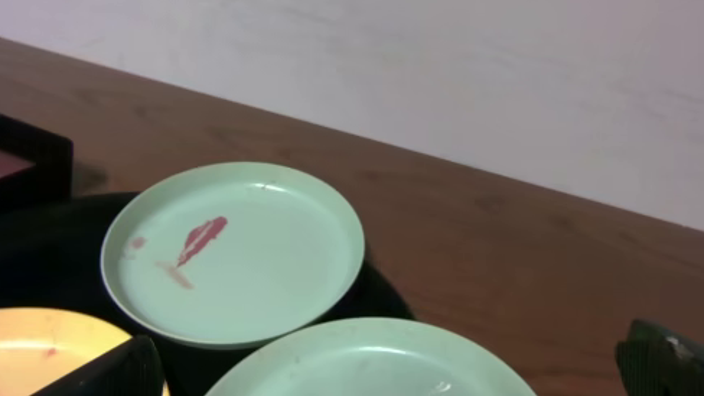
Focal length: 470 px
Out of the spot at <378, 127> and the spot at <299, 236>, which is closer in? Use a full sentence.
Comparing the spot at <378, 127> and the spot at <299, 236>, the smaller distance from the camera belongs to the spot at <299, 236>.

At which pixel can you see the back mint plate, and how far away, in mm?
<234, 255>, 357 mm

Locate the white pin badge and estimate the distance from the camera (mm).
I can't see the white pin badge here.

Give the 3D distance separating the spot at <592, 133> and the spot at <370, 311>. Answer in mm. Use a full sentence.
From the spot at <592, 133> to the spot at <370, 311> it is 382 mm.

